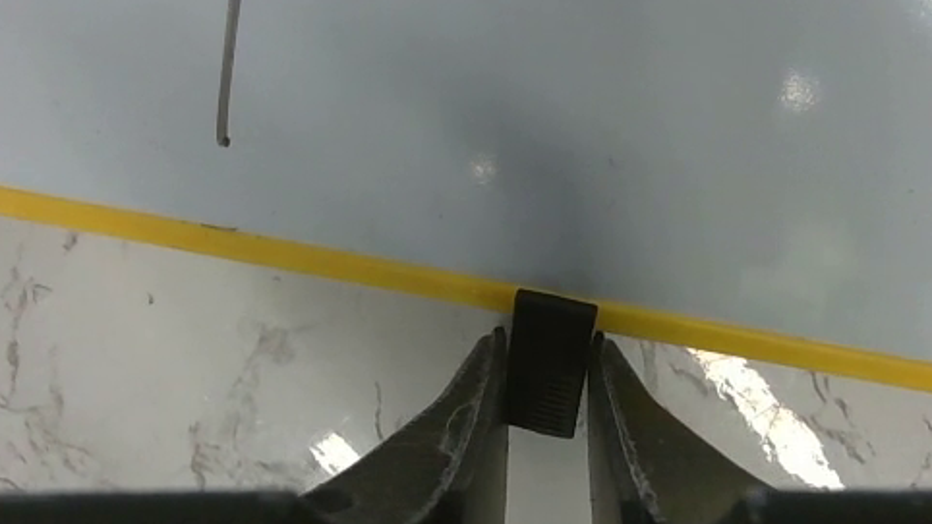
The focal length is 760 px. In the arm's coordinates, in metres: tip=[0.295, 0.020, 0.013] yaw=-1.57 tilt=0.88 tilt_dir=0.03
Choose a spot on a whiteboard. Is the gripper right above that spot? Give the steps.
Whiteboard: pixel (813, 62)
Where the gripper would land: (547, 358)
Error right in the picture ~ 0.052 m
Error up in the picture ~ 0.058 m
Picture right, in the arm's axes = (cos(yaw), sin(yaw)) = (cos(-1.57), sin(-1.57)) = (0.001, -1.000)
Picture up, in the arm's axes = (-sin(yaw), cos(yaw)) = (1.000, 0.001)
Move = error right * picture right + error up * picture up = 0.052 * (0.001, -1.000) + 0.058 * (1.000, 0.001) = (0.058, -0.052) m
Target = tip + move = (0.295, 0.020) + (0.058, -0.052) = (0.353, -0.032) m
Distance to move = sqrt(0.058**2 + (-0.052)**2) = 0.078 m
Lined up (within 0.02 m)? 0.078 >= 0.02, so no
